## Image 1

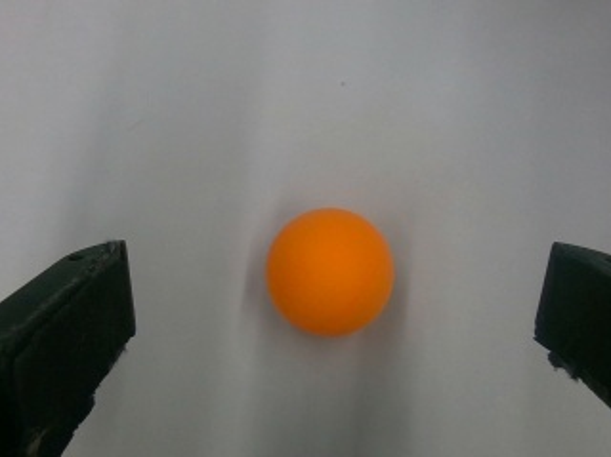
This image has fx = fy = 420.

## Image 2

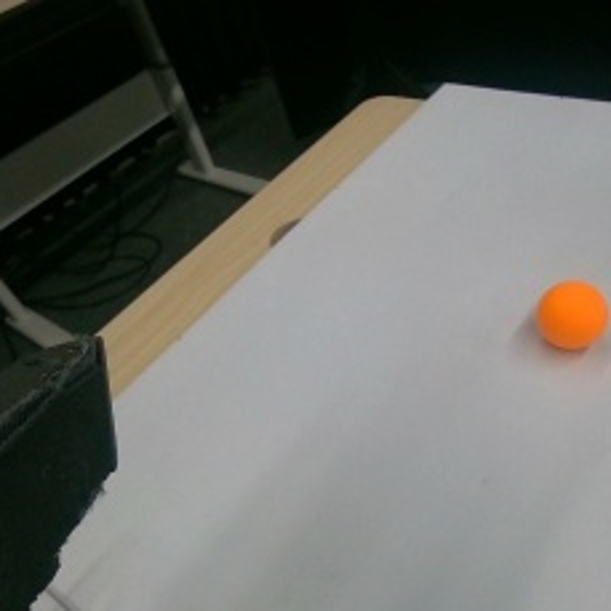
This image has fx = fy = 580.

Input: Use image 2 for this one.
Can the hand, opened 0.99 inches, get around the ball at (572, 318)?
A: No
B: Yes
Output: A: No
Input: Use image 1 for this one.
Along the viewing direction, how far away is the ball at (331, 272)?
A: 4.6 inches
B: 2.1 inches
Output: A: 4.6 inches
